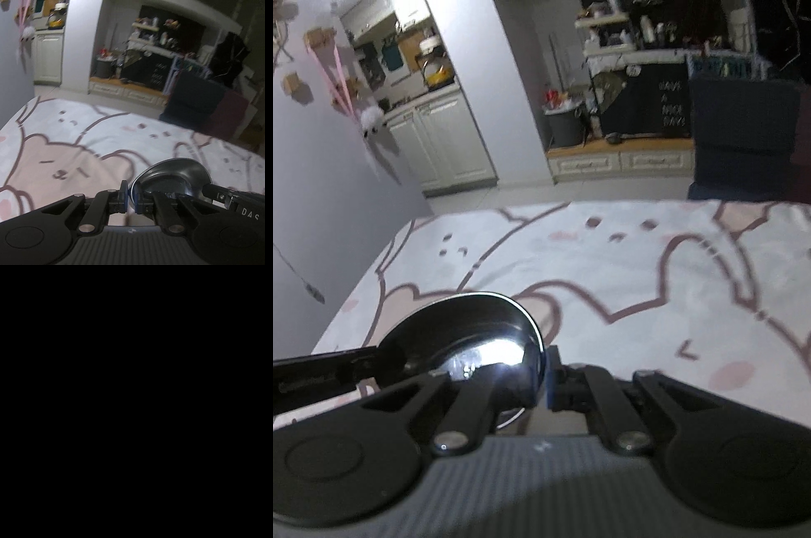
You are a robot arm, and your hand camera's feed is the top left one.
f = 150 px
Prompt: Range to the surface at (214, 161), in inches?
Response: 19.1 in.

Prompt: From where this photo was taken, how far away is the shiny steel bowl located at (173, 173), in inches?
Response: 8.0 in.

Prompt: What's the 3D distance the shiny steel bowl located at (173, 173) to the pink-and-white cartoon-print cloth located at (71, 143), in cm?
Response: 30.1 cm.

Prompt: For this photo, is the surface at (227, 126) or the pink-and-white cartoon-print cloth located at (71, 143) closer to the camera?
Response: The pink-and-white cartoon-print cloth located at (71, 143).

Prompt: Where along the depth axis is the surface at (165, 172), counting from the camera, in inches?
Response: 8.0 in.

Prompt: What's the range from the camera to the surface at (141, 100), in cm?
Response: 214.2 cm.

